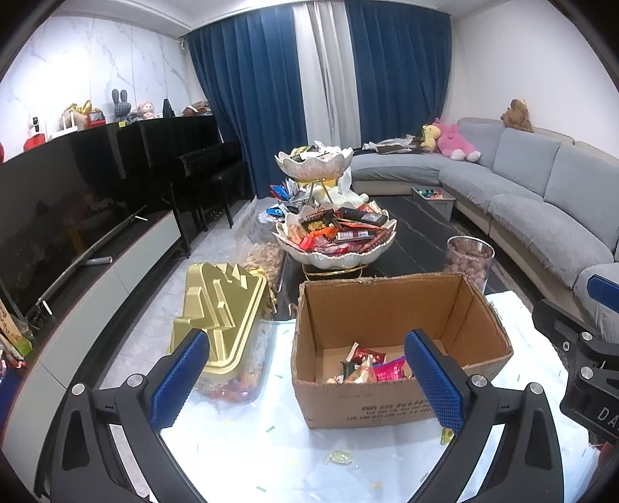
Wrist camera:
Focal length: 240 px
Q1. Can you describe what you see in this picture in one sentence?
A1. A living room with a grey sectional sofa, blue curtains and a black TV, where an open cardboard box holding a few wrapped snacks sits on a white-covered surface near a tiered dish full of wrapped treats.

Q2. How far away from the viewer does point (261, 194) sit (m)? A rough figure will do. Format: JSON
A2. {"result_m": 2.6}

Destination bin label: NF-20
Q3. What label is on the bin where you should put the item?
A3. NF-20

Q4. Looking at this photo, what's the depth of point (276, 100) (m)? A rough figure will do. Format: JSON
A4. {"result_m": 2.0}

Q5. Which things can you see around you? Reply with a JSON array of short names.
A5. ["cardboard box", "wrapped snacks", "tiered dish", "gold-lidded container", "clear cup", "grey sofa", "pink stuffed toy", "brown stuffed toy", "blue curtains", "television"]

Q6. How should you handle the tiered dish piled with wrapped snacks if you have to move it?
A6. Keep it level and move slowly

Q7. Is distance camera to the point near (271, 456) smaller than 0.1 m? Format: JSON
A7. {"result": false}

